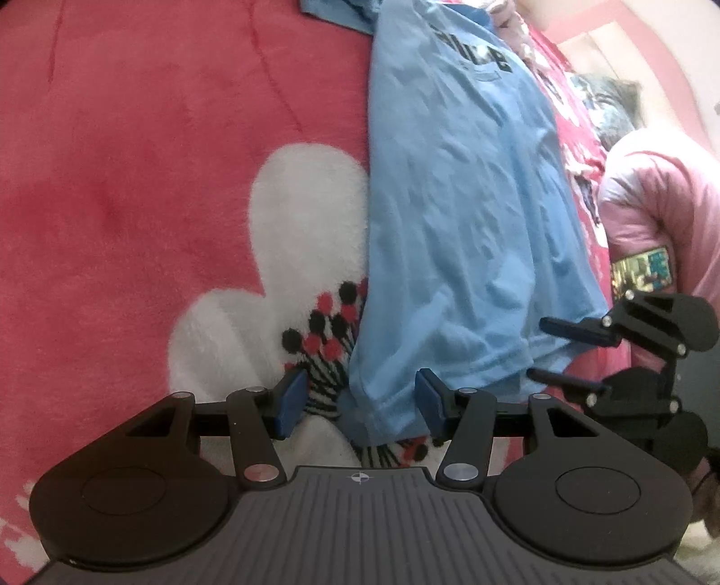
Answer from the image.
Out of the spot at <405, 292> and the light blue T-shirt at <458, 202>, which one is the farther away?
the light blue T-shirt at <458, 202>

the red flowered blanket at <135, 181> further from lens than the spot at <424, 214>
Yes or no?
no

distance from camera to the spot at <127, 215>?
107 mm

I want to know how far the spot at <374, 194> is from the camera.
177 mm

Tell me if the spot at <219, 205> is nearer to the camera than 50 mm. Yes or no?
no

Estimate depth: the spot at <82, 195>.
95 mm

